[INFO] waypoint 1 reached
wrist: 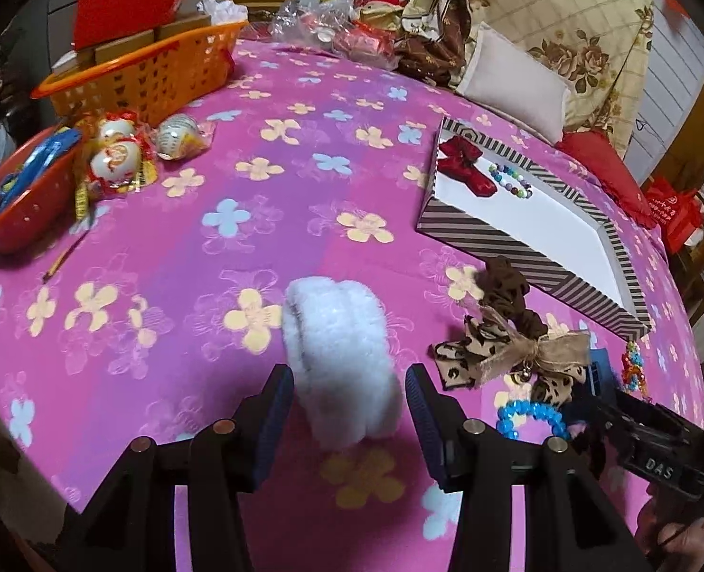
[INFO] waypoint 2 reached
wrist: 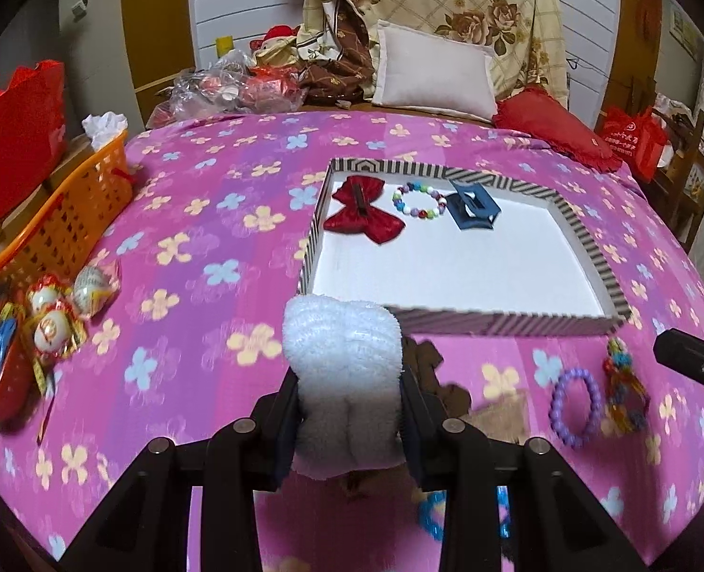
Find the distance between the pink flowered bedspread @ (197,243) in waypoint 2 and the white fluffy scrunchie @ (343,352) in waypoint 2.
25.8 centimetres.
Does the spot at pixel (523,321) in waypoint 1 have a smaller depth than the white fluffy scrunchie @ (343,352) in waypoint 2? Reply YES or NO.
NO.
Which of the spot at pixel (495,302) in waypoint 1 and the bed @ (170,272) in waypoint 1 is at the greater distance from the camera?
The spot at pixel (495,302) in waypoint 1.
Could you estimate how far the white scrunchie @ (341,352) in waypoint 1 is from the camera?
12.5 centimetres.
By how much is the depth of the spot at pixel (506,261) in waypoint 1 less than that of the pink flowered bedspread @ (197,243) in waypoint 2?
7.7 centimetres.
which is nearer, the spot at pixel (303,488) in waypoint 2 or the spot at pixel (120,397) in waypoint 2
The spot at pixel (303,488) in waypoint 2.
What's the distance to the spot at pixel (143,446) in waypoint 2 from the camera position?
15.4 centimetres.
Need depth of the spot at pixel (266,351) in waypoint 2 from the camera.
21.5 centimetres.
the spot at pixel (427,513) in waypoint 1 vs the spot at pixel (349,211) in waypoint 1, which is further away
The spot at pixel (349,211) in waypoint 1.
